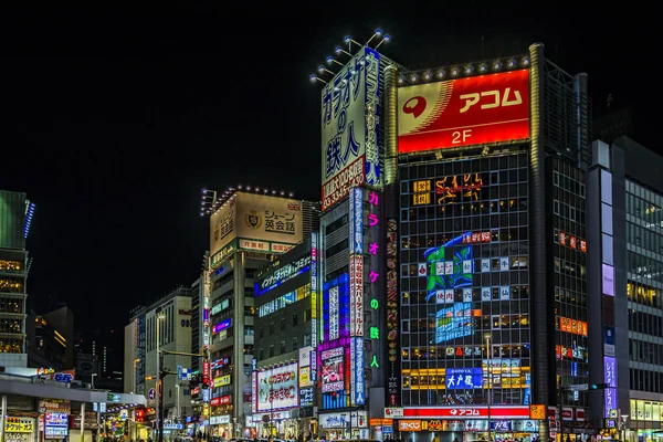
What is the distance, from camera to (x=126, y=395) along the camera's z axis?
69.0 metres

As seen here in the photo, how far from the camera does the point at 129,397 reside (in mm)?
68312

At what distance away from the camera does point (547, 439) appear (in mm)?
79938

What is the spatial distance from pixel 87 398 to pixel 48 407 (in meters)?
3.77

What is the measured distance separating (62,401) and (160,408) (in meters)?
8.20

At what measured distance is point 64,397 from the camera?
1977 inches

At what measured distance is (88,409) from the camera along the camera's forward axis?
67.6 meters

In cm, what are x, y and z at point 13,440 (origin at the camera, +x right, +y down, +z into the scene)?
(-1660, 1146, 4650)

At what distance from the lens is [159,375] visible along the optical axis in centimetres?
5044

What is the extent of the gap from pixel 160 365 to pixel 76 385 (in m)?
25.8

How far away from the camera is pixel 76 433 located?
62.8m

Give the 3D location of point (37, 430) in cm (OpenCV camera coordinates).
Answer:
(-1619, 1151, 4891)

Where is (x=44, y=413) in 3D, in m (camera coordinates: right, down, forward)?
(-15.90, 10.69, 49.34)

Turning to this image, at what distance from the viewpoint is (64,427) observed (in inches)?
1977

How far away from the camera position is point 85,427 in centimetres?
6725
